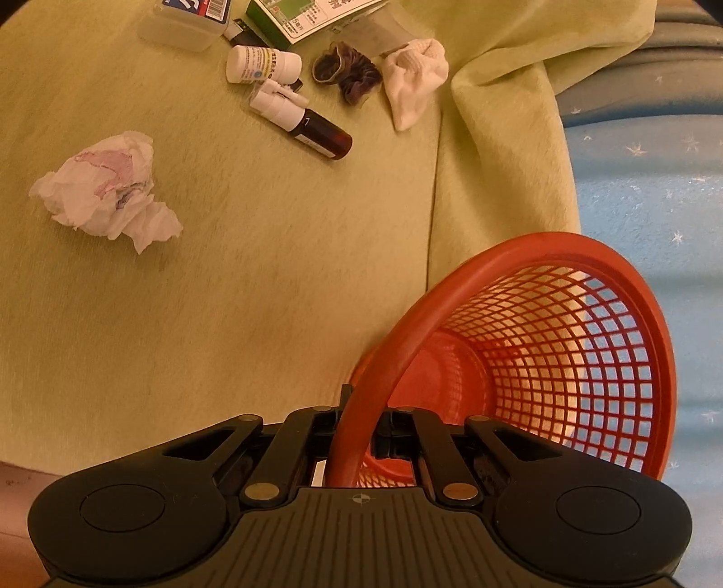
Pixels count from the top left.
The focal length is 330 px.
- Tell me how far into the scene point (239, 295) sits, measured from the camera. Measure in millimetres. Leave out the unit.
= 177
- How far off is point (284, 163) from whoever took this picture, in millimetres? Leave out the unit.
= 196
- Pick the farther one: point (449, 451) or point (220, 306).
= point (220, 306)
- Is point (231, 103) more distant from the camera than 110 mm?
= Yes.
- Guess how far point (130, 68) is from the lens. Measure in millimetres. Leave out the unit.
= 116
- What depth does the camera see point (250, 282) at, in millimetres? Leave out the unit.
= 182
